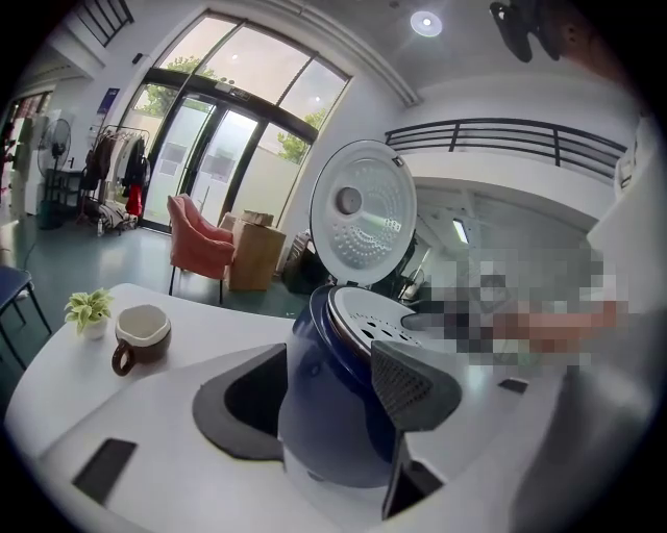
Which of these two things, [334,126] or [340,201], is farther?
[334,126]

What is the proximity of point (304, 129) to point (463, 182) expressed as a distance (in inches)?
106.84

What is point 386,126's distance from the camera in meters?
2.70

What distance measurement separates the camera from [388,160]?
24.9cm

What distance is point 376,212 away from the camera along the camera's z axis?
0.29 meters

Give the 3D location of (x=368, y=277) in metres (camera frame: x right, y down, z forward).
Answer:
(0.083, 0.022, 0.319)

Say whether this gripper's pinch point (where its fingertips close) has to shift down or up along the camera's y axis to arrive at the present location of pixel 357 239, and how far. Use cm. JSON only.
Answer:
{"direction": "up", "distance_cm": 10.3}

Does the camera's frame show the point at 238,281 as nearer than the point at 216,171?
Yes

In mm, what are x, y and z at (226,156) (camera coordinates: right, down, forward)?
(-1667, -1811, 1998)

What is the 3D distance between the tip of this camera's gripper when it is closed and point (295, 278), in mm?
2164

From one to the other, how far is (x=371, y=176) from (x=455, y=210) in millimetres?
3630

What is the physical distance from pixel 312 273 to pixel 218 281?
125.7 cm

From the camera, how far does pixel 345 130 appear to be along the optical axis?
2.46m

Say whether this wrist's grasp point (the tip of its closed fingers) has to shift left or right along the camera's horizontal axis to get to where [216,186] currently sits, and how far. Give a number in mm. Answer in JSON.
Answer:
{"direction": "left", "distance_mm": 1869}

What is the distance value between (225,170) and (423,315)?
122.67 inches

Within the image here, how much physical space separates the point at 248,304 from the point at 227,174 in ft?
7.17

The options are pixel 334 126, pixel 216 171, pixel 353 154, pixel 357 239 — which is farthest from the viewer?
pixel 334 126

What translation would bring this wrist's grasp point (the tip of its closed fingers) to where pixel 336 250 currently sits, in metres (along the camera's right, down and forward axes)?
(0.005, -0.081, 0.151)

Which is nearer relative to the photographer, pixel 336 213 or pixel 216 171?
pixel 336 213

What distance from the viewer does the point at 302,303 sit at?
2.12 m

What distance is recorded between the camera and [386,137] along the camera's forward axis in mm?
2830

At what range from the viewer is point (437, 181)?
181.3 centimetres

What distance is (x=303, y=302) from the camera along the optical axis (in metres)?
2.17

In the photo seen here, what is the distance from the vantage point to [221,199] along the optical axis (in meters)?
2.25

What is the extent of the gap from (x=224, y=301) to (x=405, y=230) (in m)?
1.71

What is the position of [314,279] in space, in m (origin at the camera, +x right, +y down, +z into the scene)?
(-0.218, 0.194, 2.371)

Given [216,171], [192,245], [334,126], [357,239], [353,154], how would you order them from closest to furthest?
[353,154]
[357,239]
[192,245]
[216,171]
[334,126]
